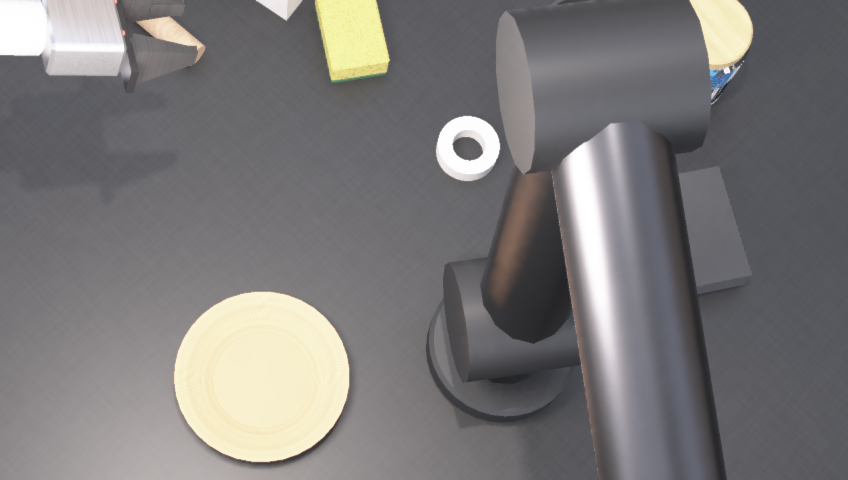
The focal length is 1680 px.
Input: I'm wondering how far the surface at 253,416 is from the surface at 561,121. Reply in plain English.
Output: The distance separating the surface at 561,121 and the surface at 253,416 is roughly 1.9 ft.
Input: Please tell me the depth of the surface at 582,452 as seen from the camera. Reply in plain English.
Output: The camera sees the surface at 582,452 at a depth of 5.0 ft.
Input: Estimate depth: the surface at 561,121. Reply in plain English.
Output: The distance between the lens and the surface at 561,121 is 3.4 ft.
Input: Estimate the true distance between the surface at 653,314 and the plate seen at 261,376. Reply in plain English.
Output: As the crow flies, the surface at 653,314 to the plate seen at 261,376 is 1.9 ft.
Input: What is the true 3D distance from the surface at 241,408 to the surface at 455,229? Reply in plain English.
Output: The surface at 241,408 and the surface at 455,229 sit about 0.9 ft from each other.
Input: What is the depth value of the plate seen at 261,376? Reply in plain English.
Output: From the viewpoint of this photo, the plate seen at 261,376 is 5.0 ft away.
